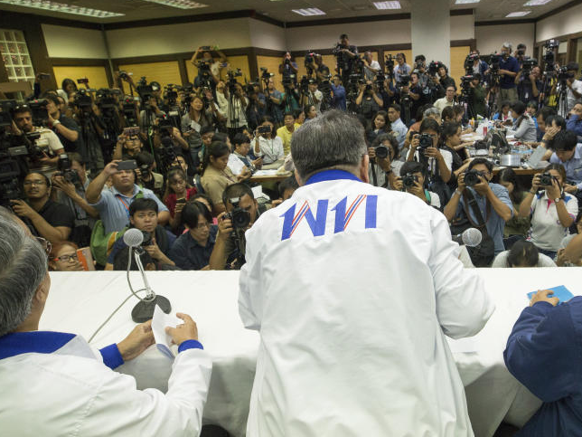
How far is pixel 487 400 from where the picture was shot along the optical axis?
1.18m

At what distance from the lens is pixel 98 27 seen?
35.7 ft

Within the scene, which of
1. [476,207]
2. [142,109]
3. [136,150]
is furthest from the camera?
[142,109]

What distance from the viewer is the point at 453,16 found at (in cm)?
1212

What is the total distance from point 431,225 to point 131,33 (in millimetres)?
11559

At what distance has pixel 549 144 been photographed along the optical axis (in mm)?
4252

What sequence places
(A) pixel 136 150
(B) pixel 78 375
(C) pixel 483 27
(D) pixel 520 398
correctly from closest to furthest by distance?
(B) pixel 78 375
(D) pixel 520 398
(A) pixel 136 150
(C) pixel 483 27

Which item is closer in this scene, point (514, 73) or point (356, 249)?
point (356, 249)

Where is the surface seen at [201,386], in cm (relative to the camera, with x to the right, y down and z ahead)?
(-20, 39, 105)

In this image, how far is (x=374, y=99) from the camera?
565cm

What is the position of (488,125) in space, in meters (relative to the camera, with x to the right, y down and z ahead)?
(2.55, -1.20, 5.48)

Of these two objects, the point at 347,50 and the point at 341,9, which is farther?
the point at 341,9

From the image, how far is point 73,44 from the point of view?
1005cm

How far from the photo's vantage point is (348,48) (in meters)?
4.66

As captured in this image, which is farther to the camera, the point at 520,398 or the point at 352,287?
the point at 520,398

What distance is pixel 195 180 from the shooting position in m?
4.27

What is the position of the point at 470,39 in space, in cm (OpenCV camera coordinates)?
(511, -508, 1223)

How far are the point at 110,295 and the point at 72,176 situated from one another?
1747 millimetres

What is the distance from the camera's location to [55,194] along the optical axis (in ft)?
11.5

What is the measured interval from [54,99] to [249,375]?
16.5 ft

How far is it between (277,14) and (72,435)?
37.4 feet

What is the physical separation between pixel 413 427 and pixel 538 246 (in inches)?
94.2

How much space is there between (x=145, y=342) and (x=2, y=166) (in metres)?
2.11
